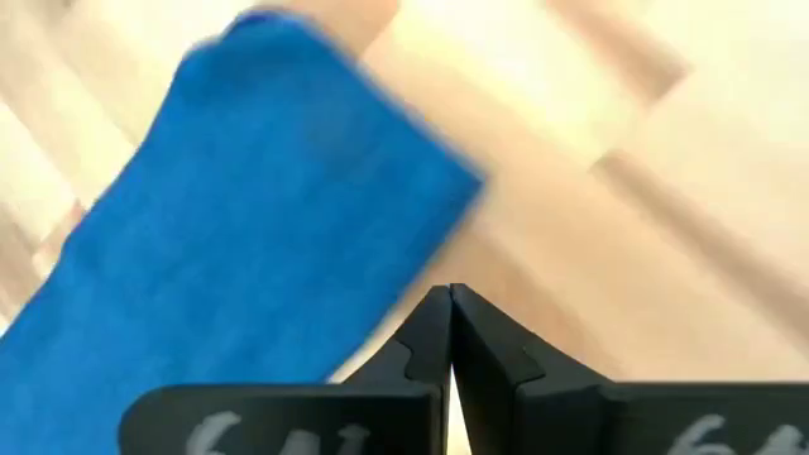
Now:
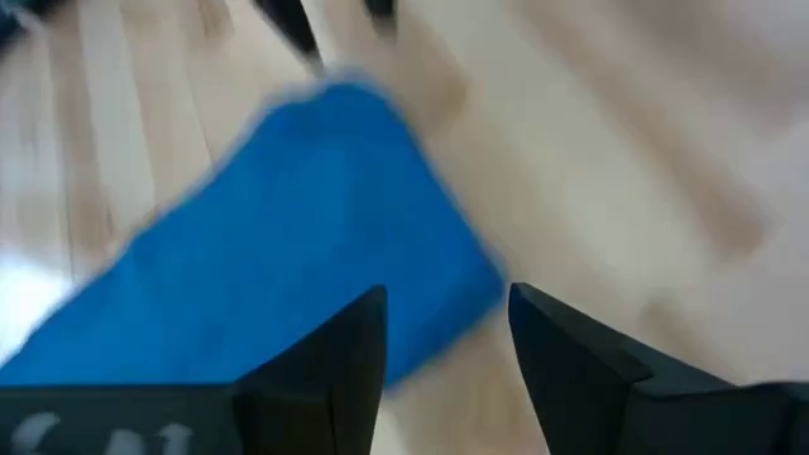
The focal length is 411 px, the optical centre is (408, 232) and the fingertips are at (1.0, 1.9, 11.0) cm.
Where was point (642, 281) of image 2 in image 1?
[588, 143]
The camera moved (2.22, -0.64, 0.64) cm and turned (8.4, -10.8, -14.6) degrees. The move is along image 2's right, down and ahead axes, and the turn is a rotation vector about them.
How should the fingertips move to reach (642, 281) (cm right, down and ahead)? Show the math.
Match in image 1: (588, 143)
Lens distortion: small
Without the rotation = (588, 143) rotated by (-8.4, 10.8, 14.6) degrees = (697, 261)
Parallax in x = 697 - 642 = 55 px
Pixels from centre = 697 - 408 = 289 px
Depth = (focal length * move right - pixels from centre * move ahead) / parallax = (411 * 2.22 - 289 * 0.64) / 55 = (912.42 - 184.96) / 55 = 727.46 / 55 = 13.2 cm
Right of the camera = (x - centre x) * depth / focal length = (642 - 408) * 13.2 / 411 = 7.5 cm
Down from the camera = (y - centre y) * depth / focal length = (281 - 232) * 13.2 / 411 = 1.6 cm
From the fingertips = (right, down, depth) - fingertips = (7.5, 1.6, 13.2) - (1.0, 1.9, 11.0) = (6.5, -0.3, 2.2) cm
Would the fingertips close on that exact spot? no
